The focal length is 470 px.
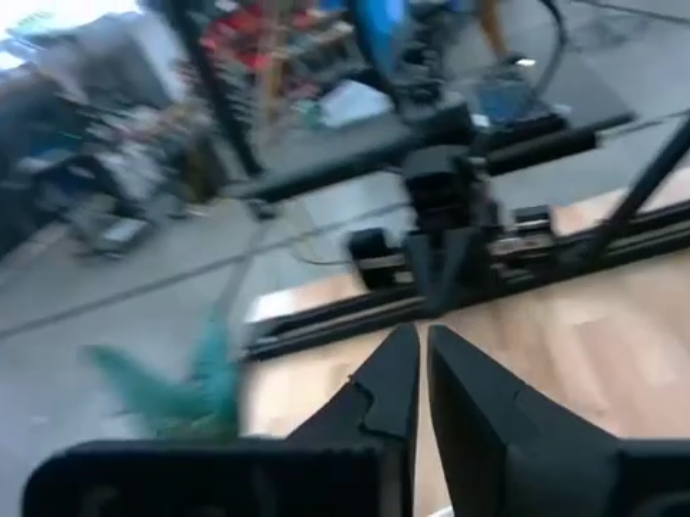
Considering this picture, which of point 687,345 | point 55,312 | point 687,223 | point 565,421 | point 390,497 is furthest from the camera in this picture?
point 55,312

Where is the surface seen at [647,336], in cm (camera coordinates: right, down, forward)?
(37.7, 9.8, 54.9)

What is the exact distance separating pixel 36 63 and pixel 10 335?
2.081 m

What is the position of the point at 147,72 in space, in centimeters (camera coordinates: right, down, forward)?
(-160.9, -152.2, 392.8)

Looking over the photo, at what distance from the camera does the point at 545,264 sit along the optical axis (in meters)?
0.708

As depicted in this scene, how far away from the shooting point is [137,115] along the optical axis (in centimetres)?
399.6

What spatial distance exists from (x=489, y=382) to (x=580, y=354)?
57.7 centimetres

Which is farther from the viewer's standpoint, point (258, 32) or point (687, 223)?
point (258, 32)

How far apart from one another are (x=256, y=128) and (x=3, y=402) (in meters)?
2.816

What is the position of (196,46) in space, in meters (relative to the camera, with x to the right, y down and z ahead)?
(-0.272, -0.390, 0.878)

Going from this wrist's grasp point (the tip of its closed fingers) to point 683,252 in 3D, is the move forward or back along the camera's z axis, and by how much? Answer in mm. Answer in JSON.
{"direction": "forward", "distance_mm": 536}

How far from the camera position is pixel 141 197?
13.294ft

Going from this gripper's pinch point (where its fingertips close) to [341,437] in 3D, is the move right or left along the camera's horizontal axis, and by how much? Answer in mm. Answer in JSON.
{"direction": "left", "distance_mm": 19}

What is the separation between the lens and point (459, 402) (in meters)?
0.074

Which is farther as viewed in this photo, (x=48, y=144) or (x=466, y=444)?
(x=48, y=144)

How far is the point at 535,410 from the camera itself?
63 millimetres

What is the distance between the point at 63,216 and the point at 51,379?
160.5 cm

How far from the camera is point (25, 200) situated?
3.958 metres

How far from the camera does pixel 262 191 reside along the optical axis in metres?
0.903

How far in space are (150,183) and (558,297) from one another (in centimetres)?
397.2

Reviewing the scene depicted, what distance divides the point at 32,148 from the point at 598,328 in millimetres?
4427

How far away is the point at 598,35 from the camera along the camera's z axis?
11.832ft

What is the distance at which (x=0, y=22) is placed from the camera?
144.62 inches

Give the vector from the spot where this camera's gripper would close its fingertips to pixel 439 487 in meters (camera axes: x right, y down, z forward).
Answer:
(0.084, 0.228, 0.384)

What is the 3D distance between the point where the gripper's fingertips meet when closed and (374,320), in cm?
68.1

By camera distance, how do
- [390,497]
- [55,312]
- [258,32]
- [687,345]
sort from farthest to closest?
[55,312]
[258,32]
[687,345]
[390,497]
